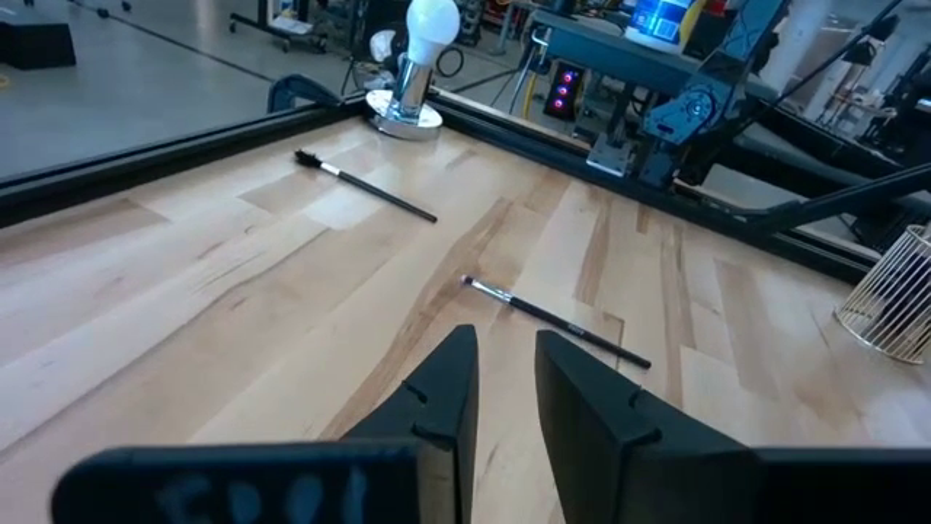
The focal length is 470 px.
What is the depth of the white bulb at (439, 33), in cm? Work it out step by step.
Actual span ~ 5.3 cm
Edge pixels: (409, 33), (457, 33)
Span in the image = 457 - 409 = 48 px
Distance from the camera = focal length * actual span / span in the image = 470 * 5.3 / 48 = 51.9 cm
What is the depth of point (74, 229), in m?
0.284
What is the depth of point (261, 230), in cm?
33.4
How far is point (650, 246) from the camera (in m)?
0.488
